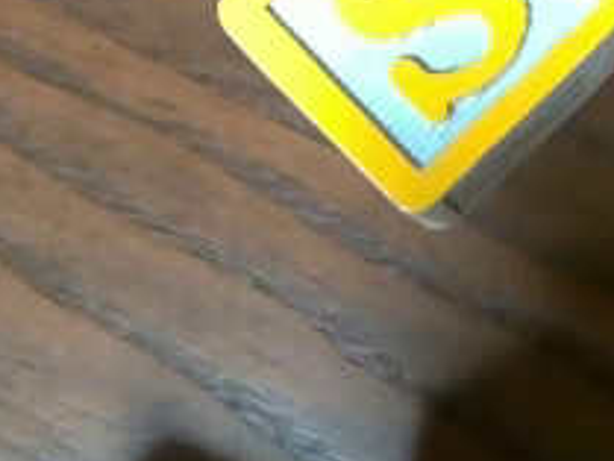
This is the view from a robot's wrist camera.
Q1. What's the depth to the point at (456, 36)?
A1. 3.6 inches.

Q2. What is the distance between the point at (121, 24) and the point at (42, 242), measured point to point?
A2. 1.2 inches.

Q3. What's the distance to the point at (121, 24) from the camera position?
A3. 5.2 inches.

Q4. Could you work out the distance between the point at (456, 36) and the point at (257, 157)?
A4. 1.6 inches.

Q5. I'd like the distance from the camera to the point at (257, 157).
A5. 4.9 inches.

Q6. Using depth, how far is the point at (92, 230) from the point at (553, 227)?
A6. 2.4 inches.

